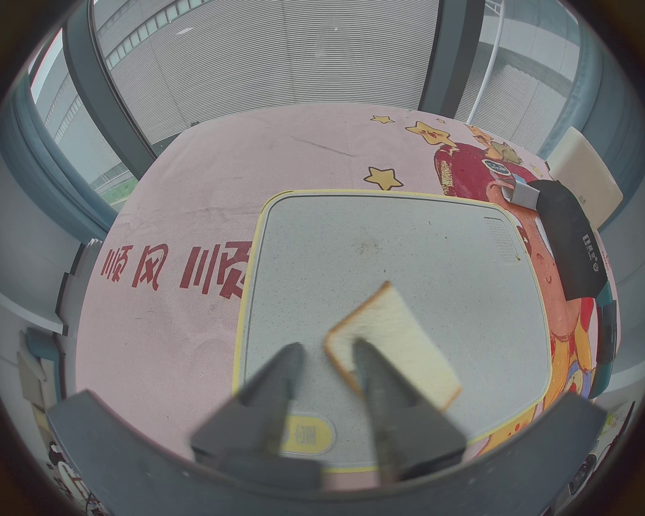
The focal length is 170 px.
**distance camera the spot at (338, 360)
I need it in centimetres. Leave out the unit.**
9.0

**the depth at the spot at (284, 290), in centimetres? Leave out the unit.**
10.9

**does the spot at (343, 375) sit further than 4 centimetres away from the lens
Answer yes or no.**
Yes.

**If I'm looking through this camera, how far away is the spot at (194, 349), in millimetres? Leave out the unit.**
96

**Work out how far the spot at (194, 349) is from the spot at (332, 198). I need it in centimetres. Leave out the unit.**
15.8

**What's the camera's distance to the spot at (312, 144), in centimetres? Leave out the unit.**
19.0

